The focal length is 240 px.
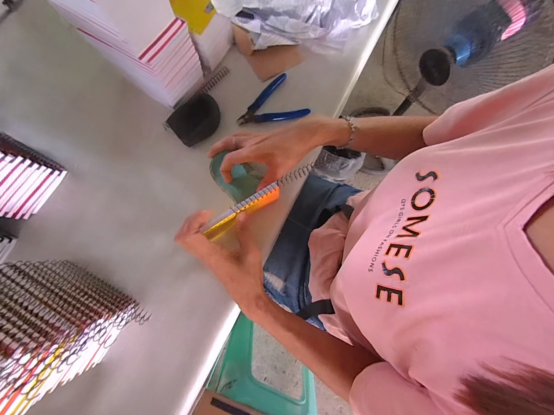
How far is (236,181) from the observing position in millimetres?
376

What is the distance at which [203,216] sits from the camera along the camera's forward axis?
28.9 centimetres

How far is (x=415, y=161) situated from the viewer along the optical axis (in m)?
0.272

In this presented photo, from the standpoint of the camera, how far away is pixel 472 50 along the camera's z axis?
574mm

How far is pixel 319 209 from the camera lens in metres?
0.522

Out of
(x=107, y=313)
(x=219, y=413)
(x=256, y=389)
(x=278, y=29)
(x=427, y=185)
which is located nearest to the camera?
(x=427, y=185)

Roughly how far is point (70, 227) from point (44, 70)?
295 mm

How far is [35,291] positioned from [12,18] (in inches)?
20.94

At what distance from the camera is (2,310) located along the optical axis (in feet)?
0.687

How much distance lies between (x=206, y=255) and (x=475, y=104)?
0.362m

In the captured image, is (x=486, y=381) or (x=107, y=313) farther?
(x=107, y=313)

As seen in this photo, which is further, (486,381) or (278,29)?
(278,29)

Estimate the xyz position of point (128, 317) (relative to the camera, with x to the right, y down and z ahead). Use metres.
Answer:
(-0.198, 0.147, 0.316)

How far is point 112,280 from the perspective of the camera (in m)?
0.350

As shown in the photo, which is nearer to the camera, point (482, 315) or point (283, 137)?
point (482, 315)

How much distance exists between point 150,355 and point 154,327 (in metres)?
0.040

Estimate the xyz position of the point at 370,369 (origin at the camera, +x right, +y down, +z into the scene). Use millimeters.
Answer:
(108, 186, 271)

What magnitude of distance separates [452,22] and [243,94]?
0.576 metres

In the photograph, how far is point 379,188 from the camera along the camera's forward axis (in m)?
0.318

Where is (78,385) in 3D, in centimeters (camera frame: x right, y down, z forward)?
(-25.8, 23.1, 30.7)

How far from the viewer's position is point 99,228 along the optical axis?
1.222 feet

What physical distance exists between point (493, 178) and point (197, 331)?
39.8 centimetres

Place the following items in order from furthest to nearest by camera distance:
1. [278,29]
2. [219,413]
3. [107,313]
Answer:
[219,413], [278,29], [107,313]
